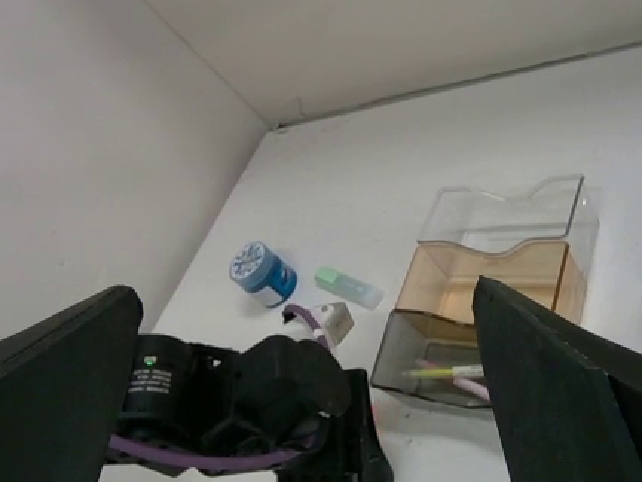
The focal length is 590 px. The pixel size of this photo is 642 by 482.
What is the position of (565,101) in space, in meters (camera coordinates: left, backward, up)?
(-0.299, -0.706, 0.170)

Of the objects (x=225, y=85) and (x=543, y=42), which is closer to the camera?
(x=543, y=42)

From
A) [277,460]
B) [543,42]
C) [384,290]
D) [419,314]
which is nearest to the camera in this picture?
[277,460]

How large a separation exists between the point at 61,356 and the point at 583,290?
1.687ft

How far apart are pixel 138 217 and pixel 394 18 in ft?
1.733

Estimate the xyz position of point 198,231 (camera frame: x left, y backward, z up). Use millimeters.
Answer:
(225, -1080, 18)

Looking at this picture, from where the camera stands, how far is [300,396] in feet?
1.259

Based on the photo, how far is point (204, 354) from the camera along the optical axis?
0.424 m

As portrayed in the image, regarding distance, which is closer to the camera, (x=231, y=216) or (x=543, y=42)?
(x=543, y=42)

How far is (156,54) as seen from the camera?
3.404 ft

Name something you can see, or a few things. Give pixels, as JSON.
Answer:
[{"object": "pink pen", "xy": [474, 389]}]

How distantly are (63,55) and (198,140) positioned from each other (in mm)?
271

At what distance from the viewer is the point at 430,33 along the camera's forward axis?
835mm

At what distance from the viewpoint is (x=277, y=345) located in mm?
393

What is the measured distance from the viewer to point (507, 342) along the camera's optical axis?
123mm

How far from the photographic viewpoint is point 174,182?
1.051 m

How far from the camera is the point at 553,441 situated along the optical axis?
0.098 metres

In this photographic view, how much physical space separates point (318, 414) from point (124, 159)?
72.3 centimetres
